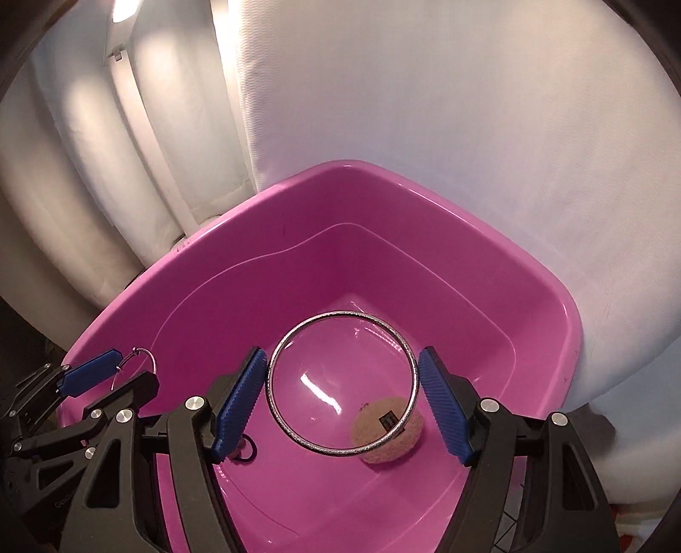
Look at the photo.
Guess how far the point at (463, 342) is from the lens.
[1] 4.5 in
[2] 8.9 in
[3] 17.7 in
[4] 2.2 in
2
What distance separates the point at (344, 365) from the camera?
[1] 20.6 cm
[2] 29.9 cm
2
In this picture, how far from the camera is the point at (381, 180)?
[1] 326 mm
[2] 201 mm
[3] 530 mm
2
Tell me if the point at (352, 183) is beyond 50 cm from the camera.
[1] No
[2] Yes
1
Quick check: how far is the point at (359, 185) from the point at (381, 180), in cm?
2.6 cm
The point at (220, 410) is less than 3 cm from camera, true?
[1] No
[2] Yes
1
